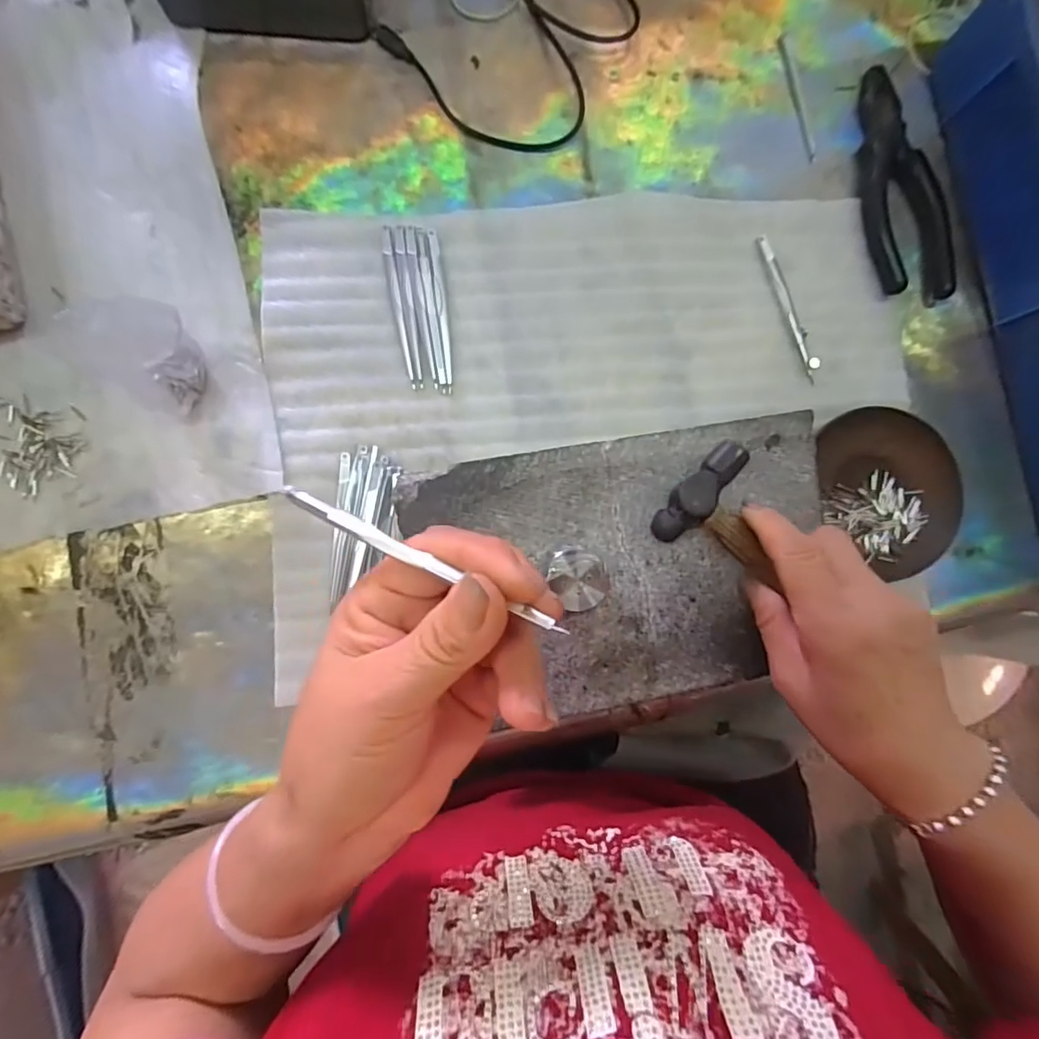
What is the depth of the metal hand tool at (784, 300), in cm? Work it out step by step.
Opposite edges: (757, 237), (814, 378)
Physical span across the line of sight ≈ 10.6 cm
Apparent span = sqrt((814 - 757)^2 + (378 - 237)^2) = 152 px
Focal length ≈ 540 px
Distance = focal length * physical span / apparent span = 540 * 10.6 / 152 = 37.7 cm
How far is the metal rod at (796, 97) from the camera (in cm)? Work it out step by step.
Opposite edges: (780, 34), (813, 162)
Physical span across the line of sight ≈ 9.5 cm
Apparent span = sqrt((813 - 780)^2 + (162 - 34)^2) = 132 px
Distance = focal length * physical span / apparent span = 540 * 9.5 / 132 = 38.9 cm
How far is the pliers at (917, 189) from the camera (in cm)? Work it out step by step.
Opposite edges: (881, 65), (926, 304)
Physical span across the line of sight ≈ 17.1 cm
Apparent span = sqrt((926 - 881)^2 + (304 - 65)^2) = 243 px
Distance = focal length * physical span / apparent span = 540 * 17.1 / 243 = 38.0 cm
